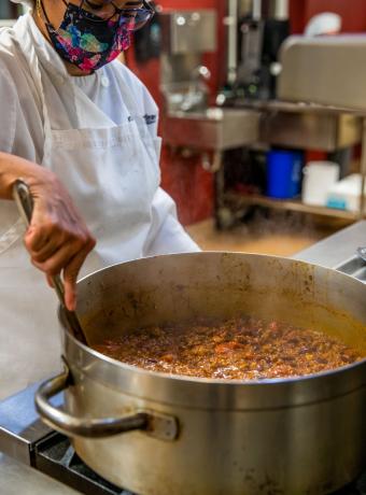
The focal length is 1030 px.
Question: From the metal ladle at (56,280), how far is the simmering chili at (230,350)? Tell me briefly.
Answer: About 0.29 m.

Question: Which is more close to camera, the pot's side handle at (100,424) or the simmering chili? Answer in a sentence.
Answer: It looks like the pot's side handle is nearer.

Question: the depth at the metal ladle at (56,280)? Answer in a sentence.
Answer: The metal ladle at (56,280) sits about 1.27 m away.

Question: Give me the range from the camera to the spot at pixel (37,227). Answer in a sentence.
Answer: It's roughly 1.24 m from the lens.

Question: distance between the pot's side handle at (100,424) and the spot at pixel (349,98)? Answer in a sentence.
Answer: It's about 1.15 m.

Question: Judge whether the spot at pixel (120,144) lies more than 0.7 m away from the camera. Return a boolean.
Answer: True

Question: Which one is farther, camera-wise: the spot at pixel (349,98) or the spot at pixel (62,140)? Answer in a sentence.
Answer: The spot at pixel (349,98) is further away.

